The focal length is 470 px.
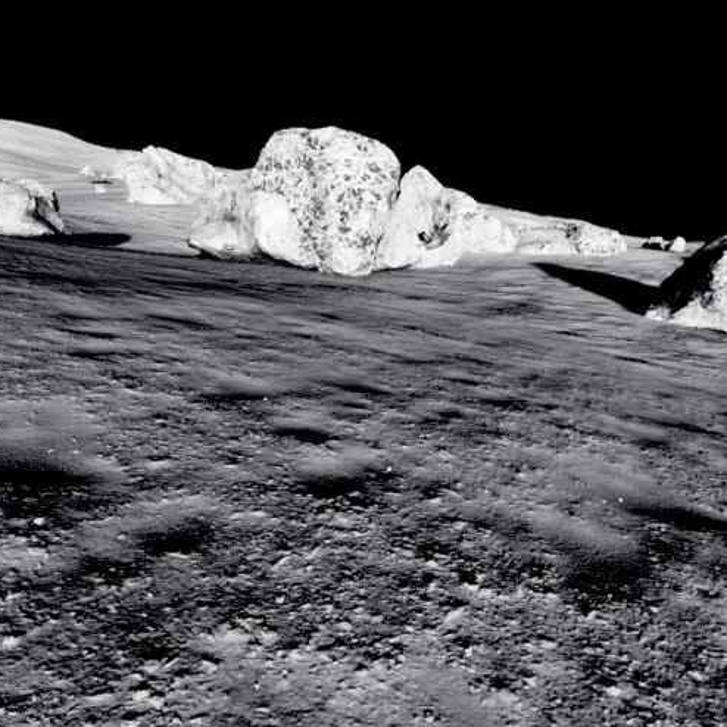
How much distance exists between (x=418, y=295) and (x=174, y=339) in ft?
47.8

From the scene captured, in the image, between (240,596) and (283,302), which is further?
(283,302)

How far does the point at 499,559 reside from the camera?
3.36 meters

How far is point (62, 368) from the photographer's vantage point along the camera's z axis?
5.46m

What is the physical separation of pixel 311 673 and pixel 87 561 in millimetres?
1440

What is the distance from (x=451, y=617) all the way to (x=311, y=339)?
23.0 ft

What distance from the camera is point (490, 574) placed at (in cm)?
318

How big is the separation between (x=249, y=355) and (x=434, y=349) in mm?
4582

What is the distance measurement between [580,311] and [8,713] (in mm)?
23379

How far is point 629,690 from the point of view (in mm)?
2440

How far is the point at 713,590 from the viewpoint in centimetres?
346

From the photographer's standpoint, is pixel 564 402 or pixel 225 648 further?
pixel 564 402

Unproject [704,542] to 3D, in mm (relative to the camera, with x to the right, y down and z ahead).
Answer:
(3061, 1607, 4157)

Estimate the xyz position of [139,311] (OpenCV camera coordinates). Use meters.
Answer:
(-4.28, -0.99, 9.07)

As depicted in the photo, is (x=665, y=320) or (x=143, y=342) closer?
(x=143, y=342)

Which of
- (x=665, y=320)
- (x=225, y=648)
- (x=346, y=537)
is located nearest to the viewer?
(x=225, y=648)

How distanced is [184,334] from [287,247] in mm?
18401

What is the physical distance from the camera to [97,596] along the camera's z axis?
2443 millimetres

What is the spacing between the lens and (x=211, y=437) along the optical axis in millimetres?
4433

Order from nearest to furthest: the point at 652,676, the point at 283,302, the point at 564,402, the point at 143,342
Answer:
the point at 652,676
the point at 143,342
the point at 564,402
the point at 283,302

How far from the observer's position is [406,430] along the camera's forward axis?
5.50 metres

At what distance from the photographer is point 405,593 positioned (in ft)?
9.37

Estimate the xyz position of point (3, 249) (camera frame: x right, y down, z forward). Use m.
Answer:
(-11.24, -3.56, 14.94)
